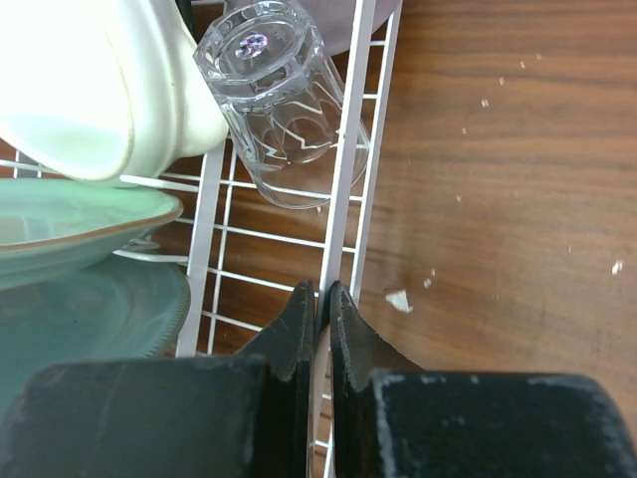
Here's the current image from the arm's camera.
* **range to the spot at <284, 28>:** 0.150 m.
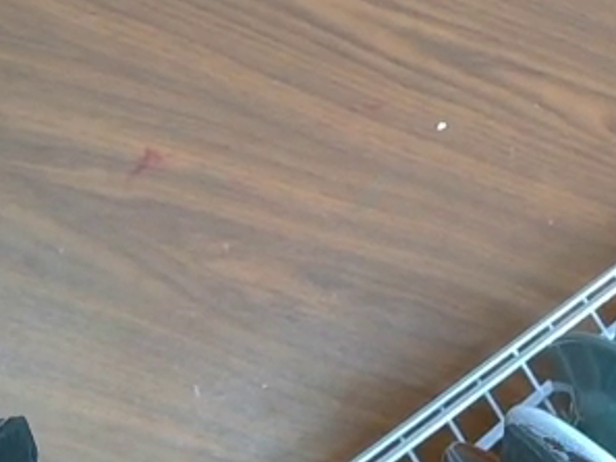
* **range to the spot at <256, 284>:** 0.434 m.
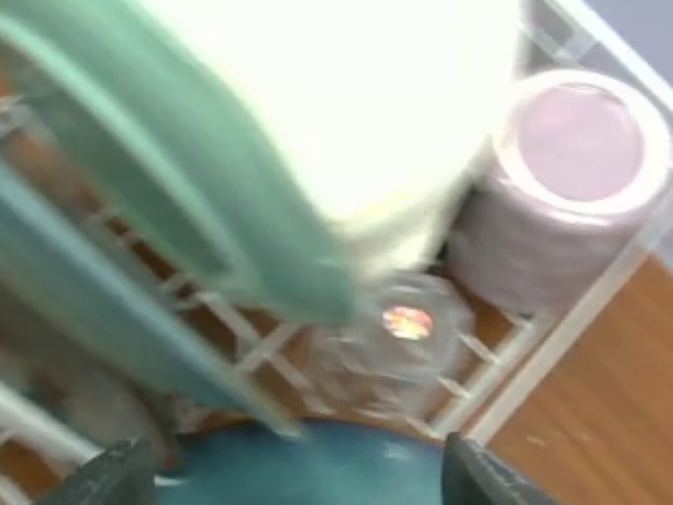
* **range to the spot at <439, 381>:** 0.338 m.
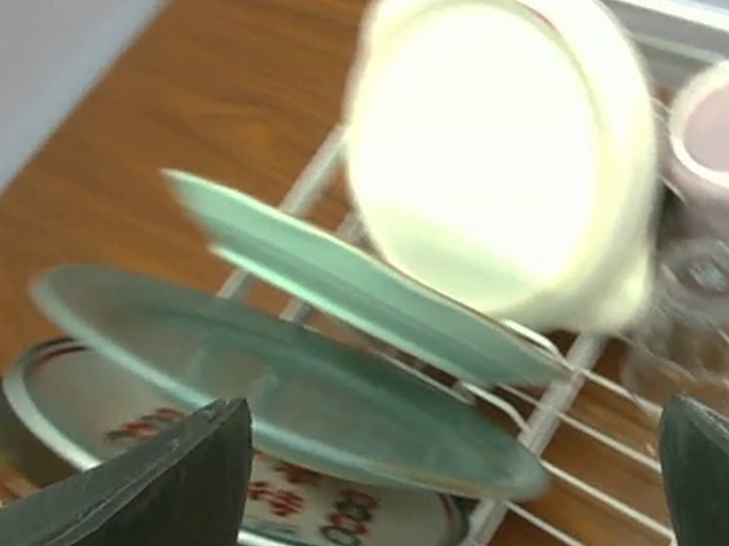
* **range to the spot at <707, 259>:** 0.347 m.
